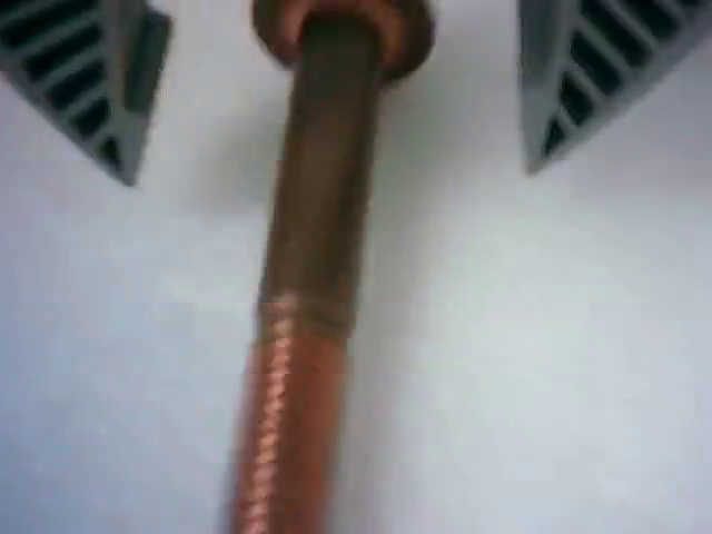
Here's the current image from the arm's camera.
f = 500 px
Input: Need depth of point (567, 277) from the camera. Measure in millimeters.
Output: 155 millimeters
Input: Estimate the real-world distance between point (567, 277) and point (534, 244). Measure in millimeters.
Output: 17 millimeters
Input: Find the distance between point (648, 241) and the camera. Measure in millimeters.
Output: 151 millimeters
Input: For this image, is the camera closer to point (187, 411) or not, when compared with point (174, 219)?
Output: no
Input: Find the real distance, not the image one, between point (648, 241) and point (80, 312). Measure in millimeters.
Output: 167 millimeters
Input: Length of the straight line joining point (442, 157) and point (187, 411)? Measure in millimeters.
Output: 113 millimeters
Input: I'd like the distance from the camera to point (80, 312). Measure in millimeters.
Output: 144 millimeters
